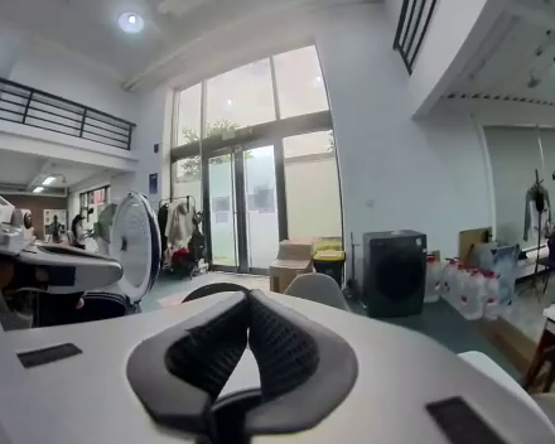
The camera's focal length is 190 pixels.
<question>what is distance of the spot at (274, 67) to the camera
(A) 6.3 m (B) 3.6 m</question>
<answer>B</answer>
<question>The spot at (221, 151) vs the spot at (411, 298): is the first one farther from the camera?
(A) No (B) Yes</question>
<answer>B</answer>
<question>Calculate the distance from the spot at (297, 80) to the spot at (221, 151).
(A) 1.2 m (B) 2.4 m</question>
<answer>B</answer>
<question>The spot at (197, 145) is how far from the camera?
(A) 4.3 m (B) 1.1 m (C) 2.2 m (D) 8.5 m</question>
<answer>A</answer>
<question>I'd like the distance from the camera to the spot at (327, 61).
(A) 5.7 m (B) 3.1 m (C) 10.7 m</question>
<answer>B</answer>
